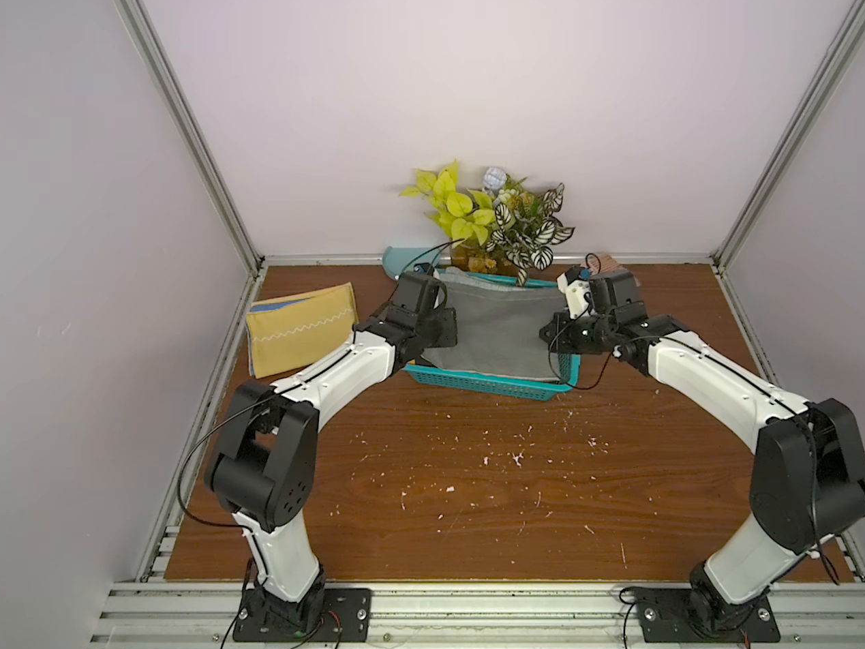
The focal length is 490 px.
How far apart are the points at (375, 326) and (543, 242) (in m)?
0.420
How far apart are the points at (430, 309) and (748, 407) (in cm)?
43.8
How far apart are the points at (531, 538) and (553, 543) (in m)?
0.037
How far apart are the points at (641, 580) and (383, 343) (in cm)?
56.3
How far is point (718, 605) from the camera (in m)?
0.646
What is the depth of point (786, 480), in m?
0.453
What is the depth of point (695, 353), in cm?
59.1
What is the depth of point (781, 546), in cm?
48.5
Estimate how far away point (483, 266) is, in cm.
107.8
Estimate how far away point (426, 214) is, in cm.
104.9
